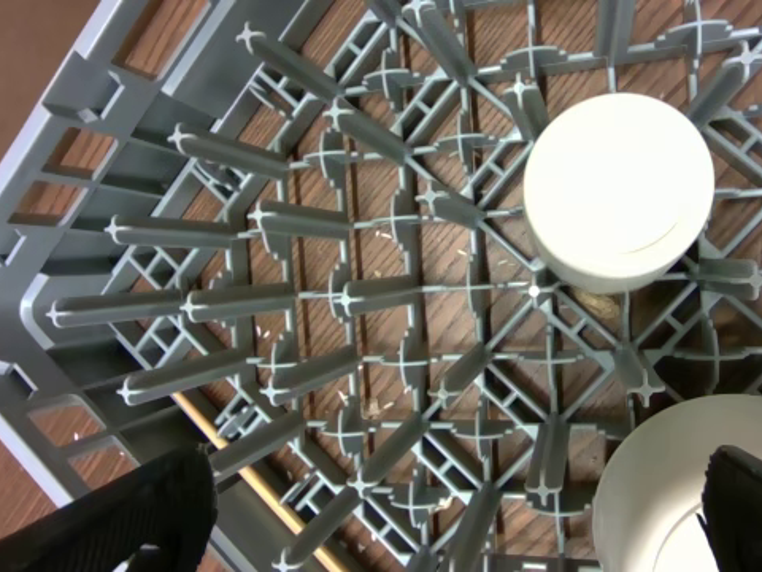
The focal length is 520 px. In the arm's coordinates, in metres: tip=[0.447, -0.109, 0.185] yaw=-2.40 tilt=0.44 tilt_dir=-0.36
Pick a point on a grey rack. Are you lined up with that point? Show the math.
Grey rack: at (54, 348)
Where the gripper would land: (530, 336)
Gap right in the picture ~ -0.268 m
Gap up in the picture ~ -0.011 m
Picture right, in the arm's axes = (cos(yaw), sin(yaw)) = (cos(-2.40), sin(-2.40)) = (-0.737, -0.675)
Picture up, in the arm's axes = (-sin(yaw), cos(yaw)) = (0.675, -0.737)
Move = gap right * picture right + gap up * picture up = -0.268 * (-0.737, -0.675) + (-0.011) * (0.675, -0.737) = (0.190, 0.189) m
New position = tip + move = (0.447, -0.109) + (0.190, 0.189) = (0.637, 0.080) m
Distance to move = sqrt(0.190**2 + 0.189**2) = 0.268 m
Lined up (within 0.02 m)? 0.268 >= 0.02, so no
